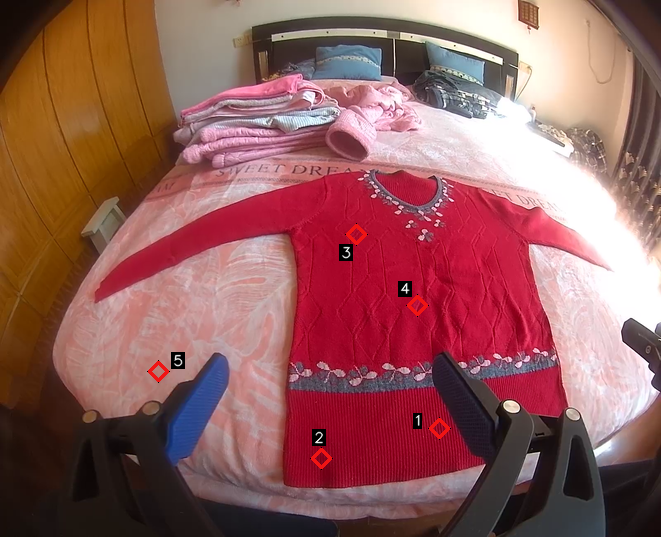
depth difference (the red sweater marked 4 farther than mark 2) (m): 0.11
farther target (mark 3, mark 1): mark 3
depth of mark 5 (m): 0.27
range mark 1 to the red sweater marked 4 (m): 0.16
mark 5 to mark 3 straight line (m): 0.37
